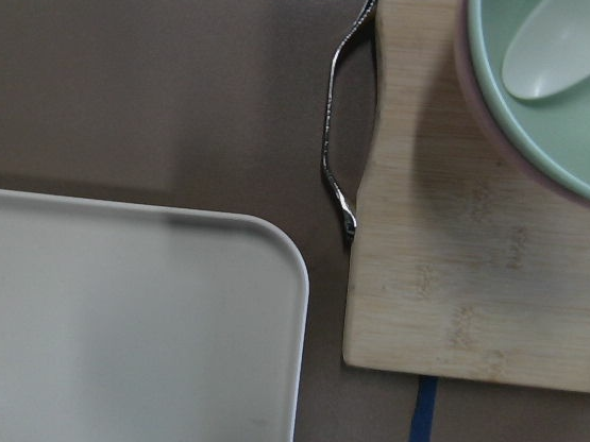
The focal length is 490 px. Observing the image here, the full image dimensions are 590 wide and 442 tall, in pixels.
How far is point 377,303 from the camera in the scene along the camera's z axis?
0.749 feet

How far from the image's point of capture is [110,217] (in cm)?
24.4

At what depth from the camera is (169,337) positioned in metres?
0.249

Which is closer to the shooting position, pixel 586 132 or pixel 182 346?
pixel 586 132

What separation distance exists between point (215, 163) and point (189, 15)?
0.239 ft

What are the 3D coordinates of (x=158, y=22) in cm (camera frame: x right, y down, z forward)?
(-6.7, -9.7, 23.7)

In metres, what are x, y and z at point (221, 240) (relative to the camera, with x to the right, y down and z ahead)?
(-0.036, 0.010, 0.244)

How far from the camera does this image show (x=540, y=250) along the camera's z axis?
0.223 meters

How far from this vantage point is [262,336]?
245 millimetres

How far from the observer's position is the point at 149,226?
0.245 meters

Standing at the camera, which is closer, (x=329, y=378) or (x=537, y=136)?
(x=537, y=136)

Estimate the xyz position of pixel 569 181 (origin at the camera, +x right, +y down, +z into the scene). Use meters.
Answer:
(0.081, -0.012, 0.148)

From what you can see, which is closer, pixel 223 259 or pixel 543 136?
pixel 543 136

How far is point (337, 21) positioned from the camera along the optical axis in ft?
0.764

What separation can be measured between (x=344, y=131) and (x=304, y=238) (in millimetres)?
56

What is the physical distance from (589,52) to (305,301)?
0.153 m

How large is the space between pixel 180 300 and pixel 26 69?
0.461ft

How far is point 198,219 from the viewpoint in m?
0.243

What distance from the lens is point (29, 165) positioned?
0.248 meters

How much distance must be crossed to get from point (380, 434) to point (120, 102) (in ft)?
0.690

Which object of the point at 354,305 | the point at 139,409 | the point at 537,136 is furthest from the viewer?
the point at 139,409

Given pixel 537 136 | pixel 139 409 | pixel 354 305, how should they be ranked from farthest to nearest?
1. pixel 139 409
2. pixel 354 305
3. pixel 537 136

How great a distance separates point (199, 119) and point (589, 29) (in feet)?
0.548
